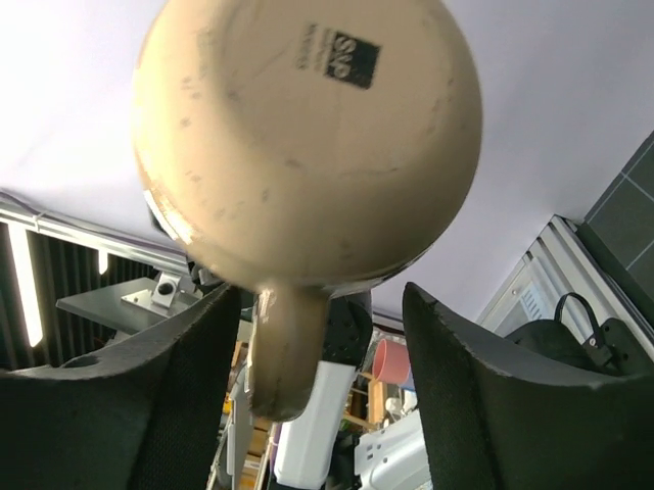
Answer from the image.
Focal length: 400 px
How far does the spot at pixel <426, 150> lie from the point of view of this shot?
A) 15.4 cm
B) 9.3 cm
Answer: B) 9.3 cm
Which has the lower depth value, the spot at pixel <86, 340> or the spot at pixel <293, 175>?
A) the spot at pixel <293, 175>
B) the spot at pixel <86, 340>
Answer: A) the spot at pixel <293, 175>
is the spot at pixel <487, 42> further away than 32 cm from cam
A) No
B) Yes
Answer: B) Yes
Using depth, how far is the spot at pixel <293, 175> from the spot at pixel <296, 301>?
A) 6.5 cm
B) 1.5 cm
C) 3.1 cm
D) 0.7 cm
Answer: C) 3.1 cm
How far into the scene is the spot at pixel <296, 301>, counting from the camera?
A) 14.4 cm
B) 9.9 cm
C) 20.8 cm
D) 6.8 cm
Answer: B) 9.9 cm
The spot at pixel <207, 315> — depth?
A) 5.2 cm
B) 1.2 cm
C) 2.5 cm
D) 10.9 cm
Answer: D) 10.9 cm
i need the depth for the spot at pixel <135, 304>
A) 51.0 cm
B) 71.8 cm
C) 36.3 cm
Answer: B) 71.8 cm
